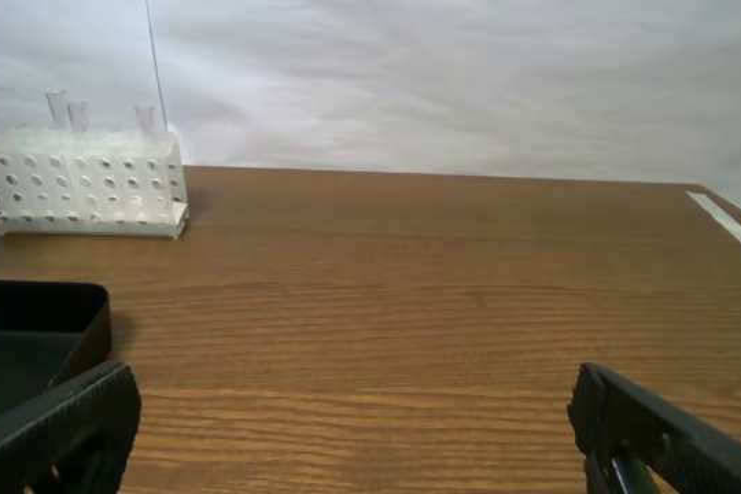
Please say distance from gripper finger tip until the black tray at (13, 335). A rough figure will do. Reply in plain English.
=> That's about 14 inches.
